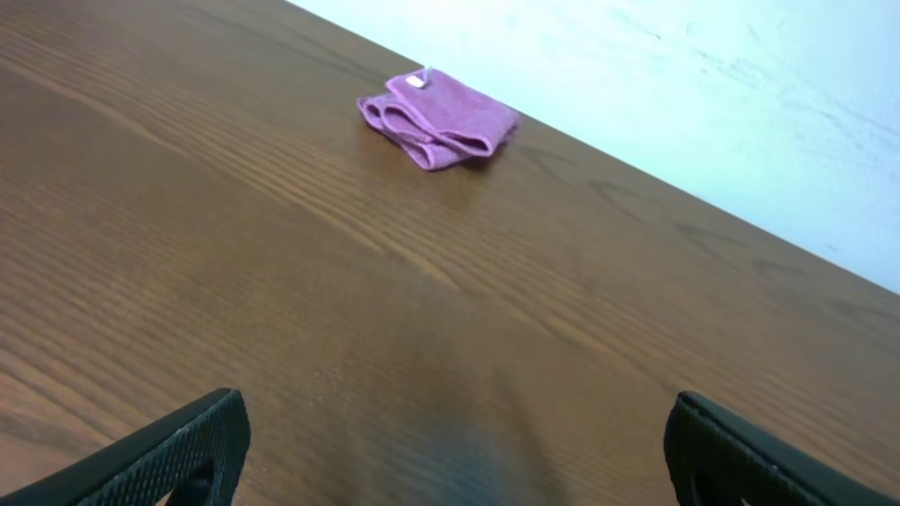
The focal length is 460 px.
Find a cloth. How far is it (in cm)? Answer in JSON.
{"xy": [447, 124], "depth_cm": 42.8}
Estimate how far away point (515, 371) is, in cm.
29.4
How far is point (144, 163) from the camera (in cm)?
31.5
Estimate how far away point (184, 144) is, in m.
0.343
